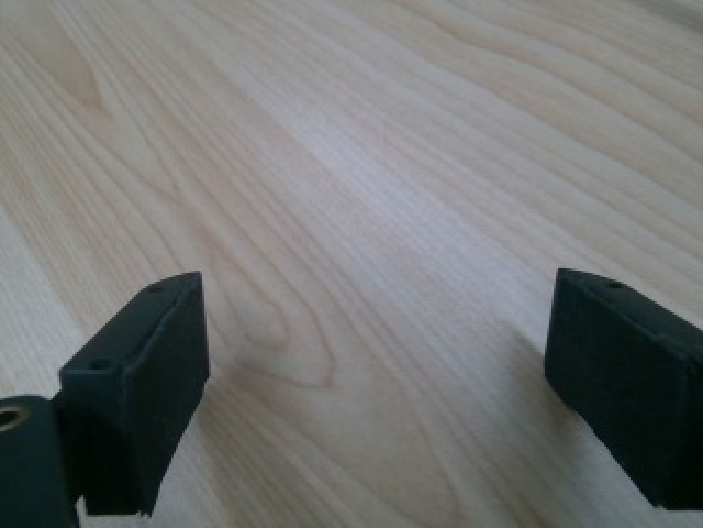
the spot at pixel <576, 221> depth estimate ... 0.124 metres.
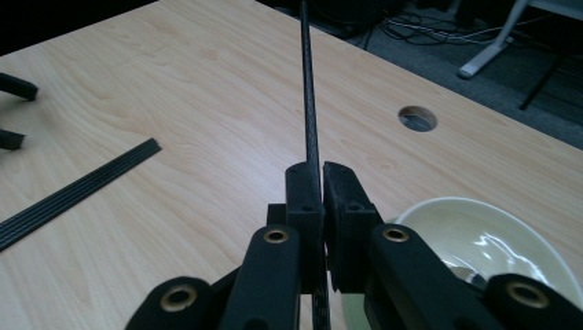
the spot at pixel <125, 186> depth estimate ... 0.320 metres.
